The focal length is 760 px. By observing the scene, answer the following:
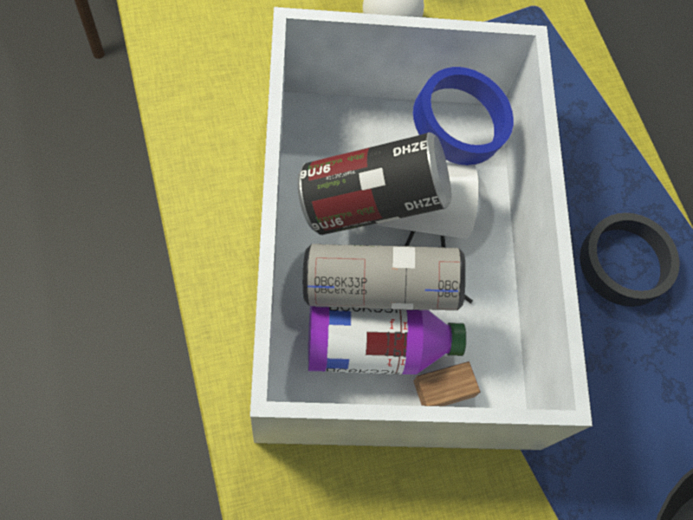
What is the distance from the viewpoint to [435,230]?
2.364ft

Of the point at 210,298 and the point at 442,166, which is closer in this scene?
the point at 442,166

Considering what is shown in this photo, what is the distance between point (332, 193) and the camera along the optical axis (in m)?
0.639

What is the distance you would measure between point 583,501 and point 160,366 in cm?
108.4

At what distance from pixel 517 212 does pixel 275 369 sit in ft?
0.934

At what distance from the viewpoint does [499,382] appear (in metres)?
0.709

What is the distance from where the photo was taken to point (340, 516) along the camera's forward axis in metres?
0.654

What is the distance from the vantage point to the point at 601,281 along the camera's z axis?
0.738m

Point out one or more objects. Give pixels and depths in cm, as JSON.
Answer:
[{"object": "can", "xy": [384, 276], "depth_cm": 62.0}, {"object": "bottle", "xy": [379, 340], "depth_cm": 64.8}, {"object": "block", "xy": [447, 386], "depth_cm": 68.0}]

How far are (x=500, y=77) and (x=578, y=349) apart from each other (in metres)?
0.317

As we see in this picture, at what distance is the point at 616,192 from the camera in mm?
804

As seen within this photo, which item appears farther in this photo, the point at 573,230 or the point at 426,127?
the point at 573,230

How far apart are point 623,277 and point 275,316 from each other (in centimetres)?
35.2

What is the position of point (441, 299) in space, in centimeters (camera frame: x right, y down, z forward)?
(7.8, 3.2, 62.3)

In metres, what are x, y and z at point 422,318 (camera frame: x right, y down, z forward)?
(0.066, 0.051, 0.658)

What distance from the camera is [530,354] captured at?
697mm

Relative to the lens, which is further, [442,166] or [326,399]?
[326,399]

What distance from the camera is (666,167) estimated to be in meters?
1.885
